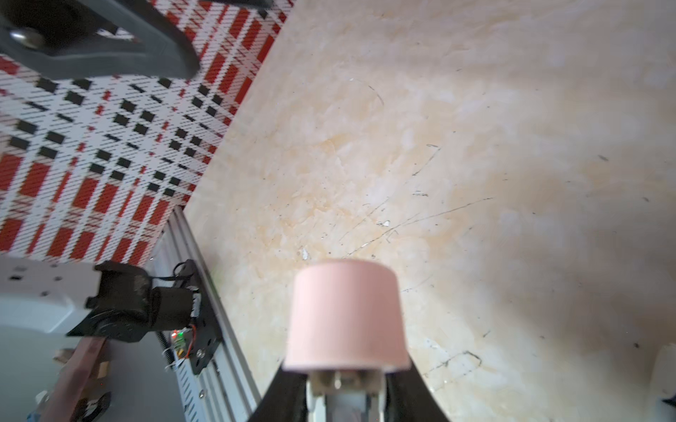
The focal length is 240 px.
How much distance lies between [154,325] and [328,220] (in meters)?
0.303

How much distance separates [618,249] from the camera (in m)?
0.148

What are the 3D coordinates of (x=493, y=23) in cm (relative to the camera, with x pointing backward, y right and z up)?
(-24.1, 16.3, 18.5)

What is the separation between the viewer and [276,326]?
309mm

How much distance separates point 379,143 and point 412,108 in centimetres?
5.2

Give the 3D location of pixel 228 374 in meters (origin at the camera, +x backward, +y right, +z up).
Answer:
(-0.336, -0.151, -0.211)

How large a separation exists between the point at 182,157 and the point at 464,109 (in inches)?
25.03

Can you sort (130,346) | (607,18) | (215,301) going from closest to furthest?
(607,18)
(215,301)
(130,346)

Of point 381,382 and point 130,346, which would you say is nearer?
point 381,382

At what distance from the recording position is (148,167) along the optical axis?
56.8 cm

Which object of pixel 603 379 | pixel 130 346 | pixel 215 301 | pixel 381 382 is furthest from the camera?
pixel 130 346

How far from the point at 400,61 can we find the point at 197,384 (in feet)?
1.709

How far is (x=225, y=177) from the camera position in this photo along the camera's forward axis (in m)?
0.513

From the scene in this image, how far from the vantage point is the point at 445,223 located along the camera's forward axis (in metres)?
0.217

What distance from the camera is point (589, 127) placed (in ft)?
0.567

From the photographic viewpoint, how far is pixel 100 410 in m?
0.521

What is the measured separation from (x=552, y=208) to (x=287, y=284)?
282mm

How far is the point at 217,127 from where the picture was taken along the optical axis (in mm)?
624

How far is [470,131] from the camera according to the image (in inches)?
8.89

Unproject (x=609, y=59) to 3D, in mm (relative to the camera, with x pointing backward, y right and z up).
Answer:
(-176, 210, 110)

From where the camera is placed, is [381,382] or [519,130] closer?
[381,382]

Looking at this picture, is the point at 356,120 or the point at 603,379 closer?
the point at 603,379

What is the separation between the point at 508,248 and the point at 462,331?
0.071m
